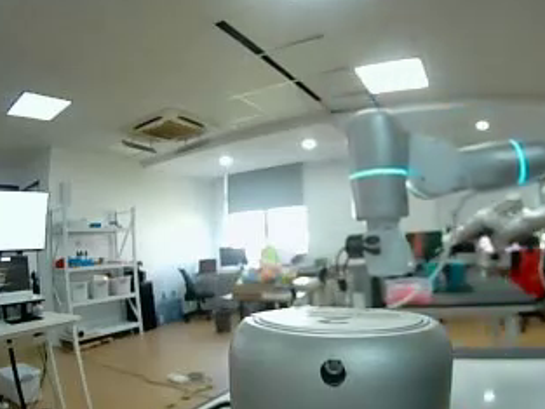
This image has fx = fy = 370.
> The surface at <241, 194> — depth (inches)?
~233.0 in
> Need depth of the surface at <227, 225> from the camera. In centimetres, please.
~595.6 cm
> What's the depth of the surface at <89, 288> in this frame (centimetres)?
~430.1 cm
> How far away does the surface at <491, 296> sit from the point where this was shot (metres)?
~1.544 m
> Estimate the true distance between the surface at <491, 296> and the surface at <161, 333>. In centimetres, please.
~432.0 cm
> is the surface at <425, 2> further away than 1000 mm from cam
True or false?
true
